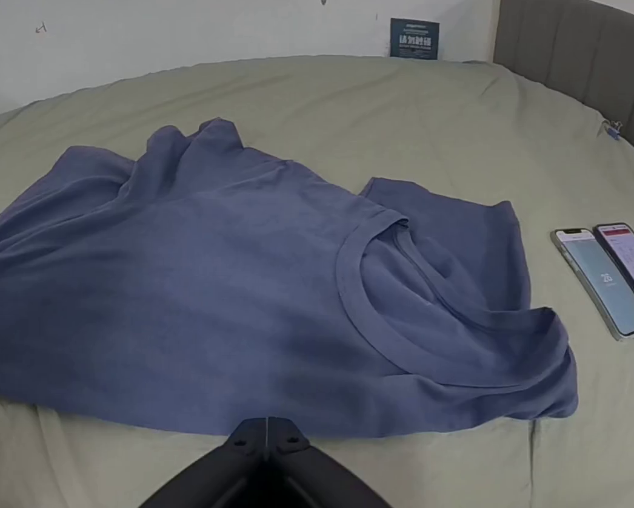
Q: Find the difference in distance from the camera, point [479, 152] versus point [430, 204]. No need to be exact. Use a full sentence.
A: The distance from the camera to point [479, 152] minus the distance to point [430, 204] comes out to 10 centimetres.
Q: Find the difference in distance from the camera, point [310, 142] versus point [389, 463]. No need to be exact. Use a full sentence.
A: The distance from the camera to point [310, 142] minus the distance to point [389, 463] comes out to 27 centimetres.
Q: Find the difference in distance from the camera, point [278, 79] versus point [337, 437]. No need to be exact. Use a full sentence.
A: The distance from the camera to point [278, 79] minus the distance to point [337, 437] comes out to 51 centimetres.
